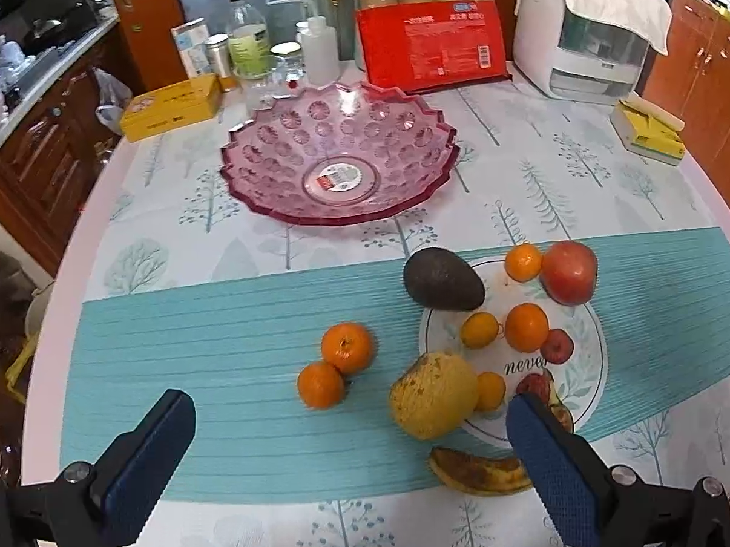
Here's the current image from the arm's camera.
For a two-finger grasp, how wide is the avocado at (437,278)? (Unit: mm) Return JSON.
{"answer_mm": 54}
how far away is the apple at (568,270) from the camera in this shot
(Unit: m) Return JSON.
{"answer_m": 0.312}
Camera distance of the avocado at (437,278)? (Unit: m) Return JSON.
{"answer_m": 0.318}
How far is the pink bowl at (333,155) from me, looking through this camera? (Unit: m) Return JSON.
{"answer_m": 0.474}
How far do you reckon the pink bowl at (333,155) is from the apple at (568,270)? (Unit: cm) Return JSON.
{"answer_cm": 32.3}
